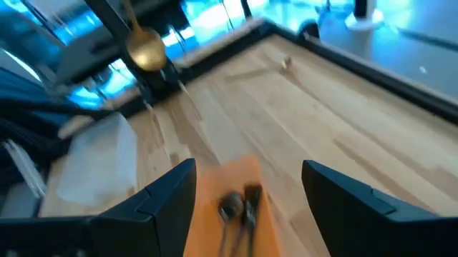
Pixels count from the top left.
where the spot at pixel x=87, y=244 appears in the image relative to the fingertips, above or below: Below.
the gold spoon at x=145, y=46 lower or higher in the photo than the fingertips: Higher.
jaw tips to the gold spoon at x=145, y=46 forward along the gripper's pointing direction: 0.170 m.
